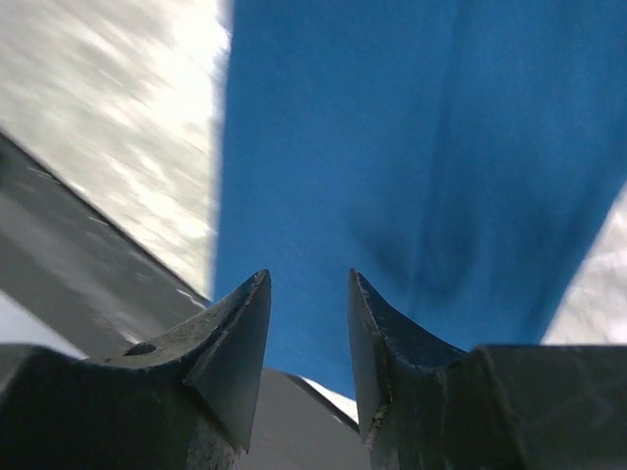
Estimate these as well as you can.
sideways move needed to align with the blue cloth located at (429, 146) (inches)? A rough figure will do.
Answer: 2 in right
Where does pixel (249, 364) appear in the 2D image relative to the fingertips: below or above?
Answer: below
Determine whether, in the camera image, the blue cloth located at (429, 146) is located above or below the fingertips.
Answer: above
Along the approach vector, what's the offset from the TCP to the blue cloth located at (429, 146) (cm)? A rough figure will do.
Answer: 7 cm
